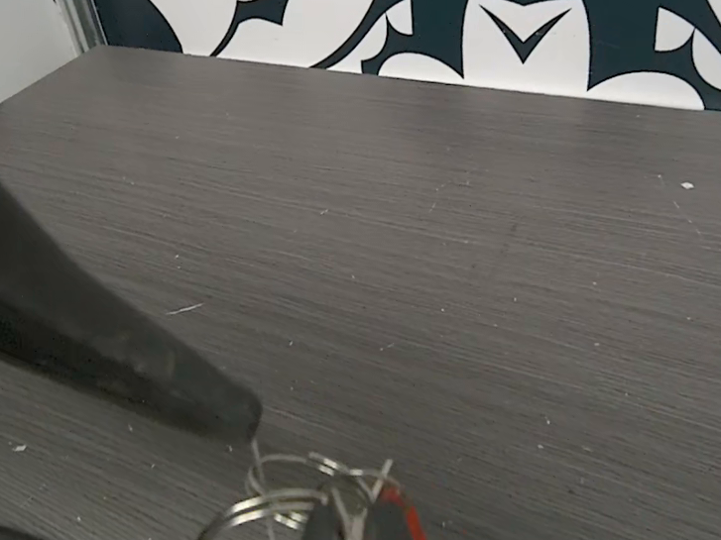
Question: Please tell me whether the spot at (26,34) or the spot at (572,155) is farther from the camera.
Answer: The farther one is the spot at (26,34).

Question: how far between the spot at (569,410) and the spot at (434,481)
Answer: They're about 78 mm apart.

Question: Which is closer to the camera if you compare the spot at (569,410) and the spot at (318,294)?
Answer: Going with the spot at (569,410).

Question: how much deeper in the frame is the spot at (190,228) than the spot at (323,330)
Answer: I'd say 99 mm.

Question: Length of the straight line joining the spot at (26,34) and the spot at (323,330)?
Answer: I'd say 627 mm.

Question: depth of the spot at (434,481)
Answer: Roughly 336 mm from the viewpoint.

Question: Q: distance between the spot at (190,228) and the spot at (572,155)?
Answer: ~306 mm

